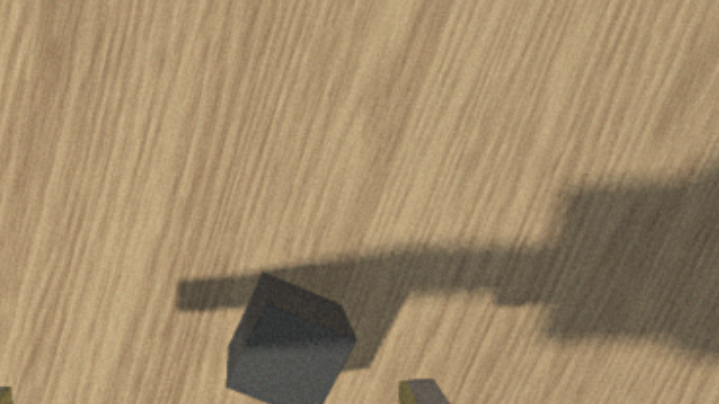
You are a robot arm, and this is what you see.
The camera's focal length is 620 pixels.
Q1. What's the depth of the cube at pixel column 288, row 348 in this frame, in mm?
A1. 177 mm.

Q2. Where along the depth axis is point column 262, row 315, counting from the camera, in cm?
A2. 17.4 cm.

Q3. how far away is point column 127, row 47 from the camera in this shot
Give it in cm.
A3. 17.9 cm.

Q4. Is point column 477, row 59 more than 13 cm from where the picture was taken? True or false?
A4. True.

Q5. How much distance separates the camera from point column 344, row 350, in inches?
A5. 7.1 in.

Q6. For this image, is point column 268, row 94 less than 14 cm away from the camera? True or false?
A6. False.

